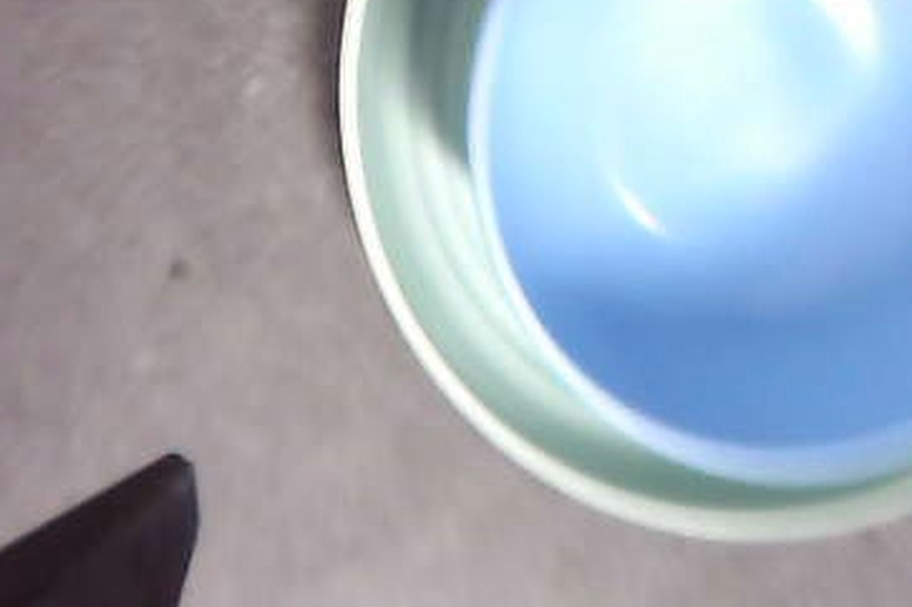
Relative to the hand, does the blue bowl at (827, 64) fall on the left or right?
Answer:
right
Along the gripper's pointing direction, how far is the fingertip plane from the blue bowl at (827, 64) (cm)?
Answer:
15cm
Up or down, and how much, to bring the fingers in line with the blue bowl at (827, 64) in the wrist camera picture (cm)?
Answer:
up 1cm
